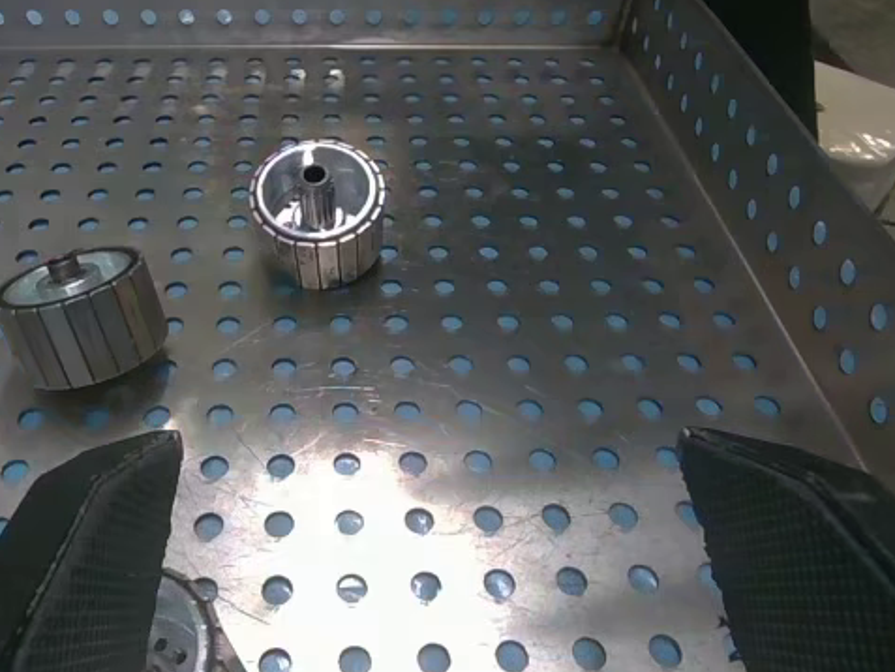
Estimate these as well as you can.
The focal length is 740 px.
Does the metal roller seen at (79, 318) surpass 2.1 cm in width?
Yes.
